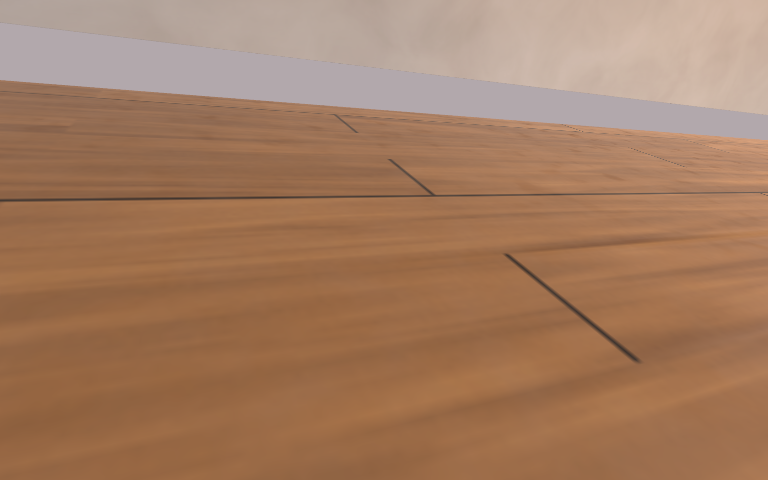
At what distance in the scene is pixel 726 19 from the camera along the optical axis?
234.7 cm

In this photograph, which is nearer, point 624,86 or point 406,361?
point 406,361

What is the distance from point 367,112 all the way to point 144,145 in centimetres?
46.2

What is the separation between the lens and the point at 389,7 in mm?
1652

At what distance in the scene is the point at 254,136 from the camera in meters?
0.57

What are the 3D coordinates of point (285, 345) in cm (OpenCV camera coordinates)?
(-5.2, 5.5, 22.1)

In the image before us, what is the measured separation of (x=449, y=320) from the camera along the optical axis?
0.26 meters

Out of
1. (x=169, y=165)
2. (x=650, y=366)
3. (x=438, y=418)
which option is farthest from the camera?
(x=169, y=165)

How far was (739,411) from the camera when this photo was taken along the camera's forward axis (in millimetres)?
227

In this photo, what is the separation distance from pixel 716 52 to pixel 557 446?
3.14 m

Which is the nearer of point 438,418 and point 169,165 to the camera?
point 438,418

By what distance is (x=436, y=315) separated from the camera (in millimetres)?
265

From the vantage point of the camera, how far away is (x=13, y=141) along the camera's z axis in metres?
0.42

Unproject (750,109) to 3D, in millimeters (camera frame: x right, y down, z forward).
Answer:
(2439, -868, 2804)

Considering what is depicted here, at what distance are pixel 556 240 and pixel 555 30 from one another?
1964 millimetres

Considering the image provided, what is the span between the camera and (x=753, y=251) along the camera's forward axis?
452 mm

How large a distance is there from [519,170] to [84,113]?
0.59 m

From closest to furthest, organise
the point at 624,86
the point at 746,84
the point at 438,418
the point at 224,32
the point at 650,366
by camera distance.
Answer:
the point at 438,418 → the point at 650,366 → the point at 224,32 → the point at 624,86 → the point at 746,84

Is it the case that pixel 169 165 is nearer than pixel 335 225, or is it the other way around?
pixel 335 225

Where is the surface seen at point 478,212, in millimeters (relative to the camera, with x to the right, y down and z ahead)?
(98, -28, 435)

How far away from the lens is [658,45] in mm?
2251

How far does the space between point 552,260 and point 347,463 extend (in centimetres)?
25.9

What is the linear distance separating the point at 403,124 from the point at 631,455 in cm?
67.5
